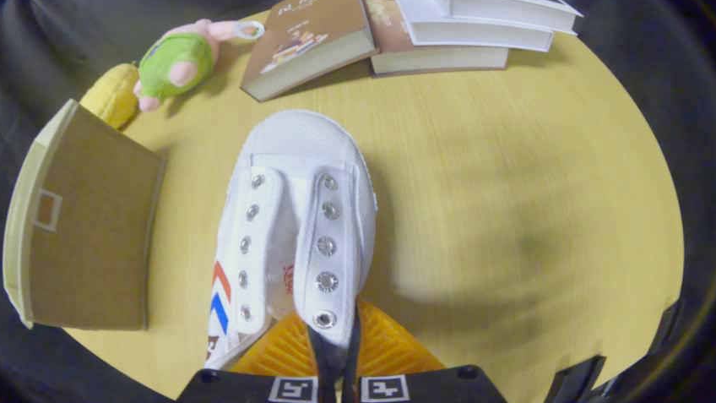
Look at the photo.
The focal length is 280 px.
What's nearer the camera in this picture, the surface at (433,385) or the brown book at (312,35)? surface at (433,385)
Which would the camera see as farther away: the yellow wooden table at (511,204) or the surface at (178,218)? surface at (178,218)
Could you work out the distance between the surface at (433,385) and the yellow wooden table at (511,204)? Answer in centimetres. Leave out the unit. 19.4
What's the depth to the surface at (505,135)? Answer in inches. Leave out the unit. 9.2
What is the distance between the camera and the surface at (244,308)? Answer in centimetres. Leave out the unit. 11.4
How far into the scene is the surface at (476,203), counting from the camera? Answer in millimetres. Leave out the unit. 220
